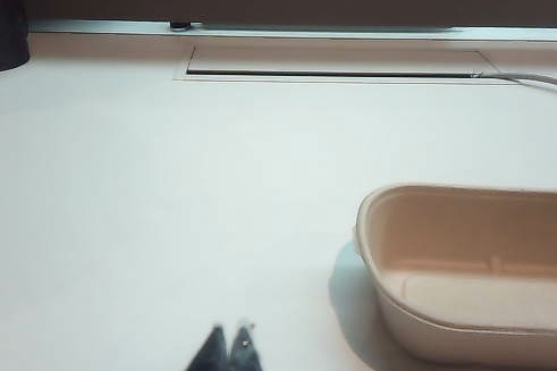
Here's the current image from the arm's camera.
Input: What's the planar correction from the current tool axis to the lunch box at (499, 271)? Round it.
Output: right by 15 cm, then down by 15 cm
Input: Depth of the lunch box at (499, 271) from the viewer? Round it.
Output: 33 cm
